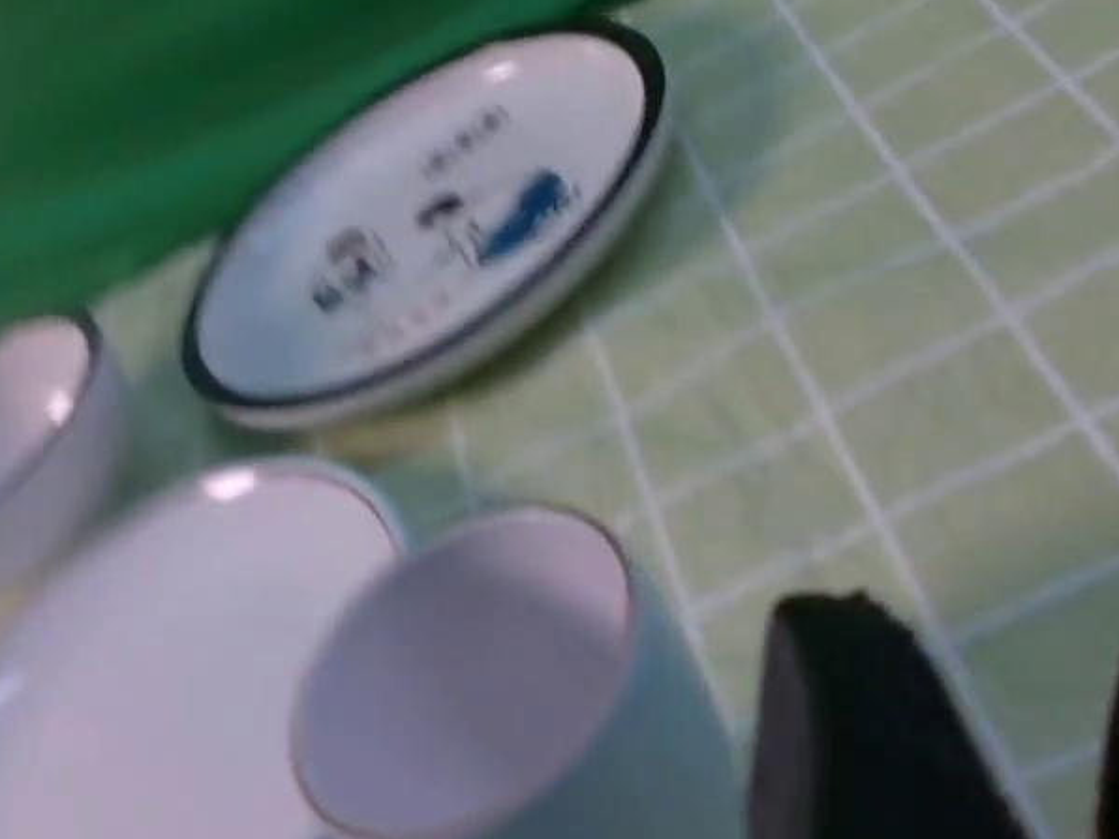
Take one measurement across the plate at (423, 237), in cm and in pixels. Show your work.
Actual size ~ 18.8 cm
Opposite edges: (209, 401), (657, 56)
Apparent size = sqrt((657 - 209)**2 + (401 - 56)**2) = 565 px
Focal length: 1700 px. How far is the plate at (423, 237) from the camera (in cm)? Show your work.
Distance = focal length * actual size / apparent size = 1700 * 18.8 / 565 = 56.6 cm
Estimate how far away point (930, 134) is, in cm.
48.9
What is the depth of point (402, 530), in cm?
45.6
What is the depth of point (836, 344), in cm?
44.1
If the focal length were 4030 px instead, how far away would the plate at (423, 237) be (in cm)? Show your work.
Distance = focal length * actual size / apparent size = 4030 * 18.8 / 565 = 134.1 cm
